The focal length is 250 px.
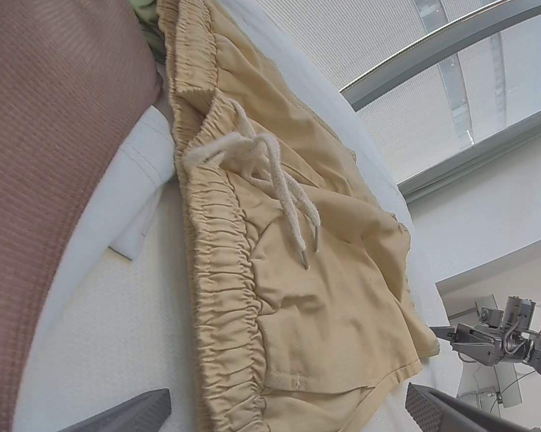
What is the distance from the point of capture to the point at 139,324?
0.085 meters

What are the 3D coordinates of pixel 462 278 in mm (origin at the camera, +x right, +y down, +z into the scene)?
(1632, 470, 1755)

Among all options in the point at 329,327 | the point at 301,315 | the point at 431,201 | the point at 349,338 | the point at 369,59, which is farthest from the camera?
the point at 431,201

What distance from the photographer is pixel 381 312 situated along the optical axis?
10.13 inches

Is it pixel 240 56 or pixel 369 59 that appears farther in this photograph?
pixel 369 59

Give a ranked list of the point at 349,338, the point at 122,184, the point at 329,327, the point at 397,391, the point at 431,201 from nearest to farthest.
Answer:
1. the point at 122,184
2. the point at 329,327
3. the point at 349,338
4. the point at 397,391
5. the point at 431,201

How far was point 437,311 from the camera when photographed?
0.633 meters

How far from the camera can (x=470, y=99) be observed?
4.556 ft

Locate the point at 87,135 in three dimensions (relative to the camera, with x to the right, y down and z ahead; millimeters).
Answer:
(-69, -33, 85)

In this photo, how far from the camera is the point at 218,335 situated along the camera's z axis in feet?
0.298

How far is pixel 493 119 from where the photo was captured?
1.499m

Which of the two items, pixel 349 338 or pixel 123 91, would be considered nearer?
pixel 123 91

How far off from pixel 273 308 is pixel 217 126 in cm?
10.0

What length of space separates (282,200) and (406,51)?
1615 millimetres

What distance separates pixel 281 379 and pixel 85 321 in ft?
0.278

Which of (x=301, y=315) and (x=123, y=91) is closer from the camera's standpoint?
(x=123, y=91)

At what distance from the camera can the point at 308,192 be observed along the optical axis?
199 mm

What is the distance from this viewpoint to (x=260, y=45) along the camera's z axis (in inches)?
17.24

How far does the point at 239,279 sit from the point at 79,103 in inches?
3.89

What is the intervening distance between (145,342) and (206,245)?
0.152 feet

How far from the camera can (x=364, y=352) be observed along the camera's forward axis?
19.3cm

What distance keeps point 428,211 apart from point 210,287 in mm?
2263

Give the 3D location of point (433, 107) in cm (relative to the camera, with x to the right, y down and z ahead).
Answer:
(105.9, -76.5, 146.3)
